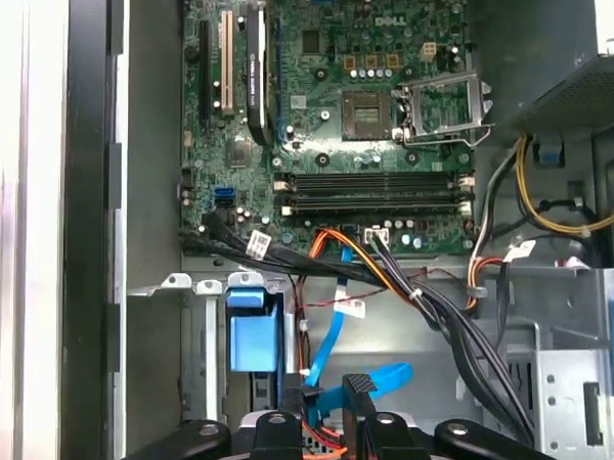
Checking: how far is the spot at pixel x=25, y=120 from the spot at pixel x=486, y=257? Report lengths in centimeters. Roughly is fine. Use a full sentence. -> Measured in 3D, the distance from the spot at pixel x=25, y=120 to the spot at pixel x=486, y=257 is 42 centimeters.
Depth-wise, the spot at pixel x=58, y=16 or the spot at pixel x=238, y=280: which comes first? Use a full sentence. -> The nearer to the camera, of the spot at pixel x=58, y=16 and the spot at pixel x=238, y=280, is the spot at pixel x=238, y=280.
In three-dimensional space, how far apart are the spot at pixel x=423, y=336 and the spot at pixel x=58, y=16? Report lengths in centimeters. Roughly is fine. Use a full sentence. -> Taking depth into account, the spot at pixel x=423, y=336 and the spot at pixel x=58, y=16 are 45 centimeters apart.
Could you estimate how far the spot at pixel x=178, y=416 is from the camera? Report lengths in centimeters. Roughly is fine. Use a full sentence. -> Looking through the camera, the spot at pixel x=178, y=416 is about 32 centimeters away.
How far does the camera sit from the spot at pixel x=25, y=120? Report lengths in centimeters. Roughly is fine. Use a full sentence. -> In this image, the depth of the spot at pixel x=25, y=120 is roughly 37 centimeters.
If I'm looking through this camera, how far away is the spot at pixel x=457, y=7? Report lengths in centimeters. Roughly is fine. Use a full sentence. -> In camera coordinates, the spot at pixel x=457, y=7 has a depth of 35 centimeters.
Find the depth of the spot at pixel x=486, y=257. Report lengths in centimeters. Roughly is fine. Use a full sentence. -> The distance from the camera to the spot at pixel x=486, y=257 is 31 centimeters.
